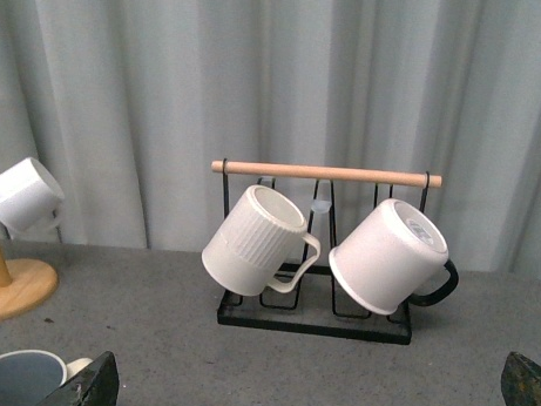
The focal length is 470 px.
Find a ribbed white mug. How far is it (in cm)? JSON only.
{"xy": [256, 245], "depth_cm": 47.9}
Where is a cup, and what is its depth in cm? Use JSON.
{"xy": [5, 392], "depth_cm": 37.6}
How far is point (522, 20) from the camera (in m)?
0.519
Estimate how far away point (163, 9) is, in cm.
53.7
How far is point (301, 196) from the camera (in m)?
0.568
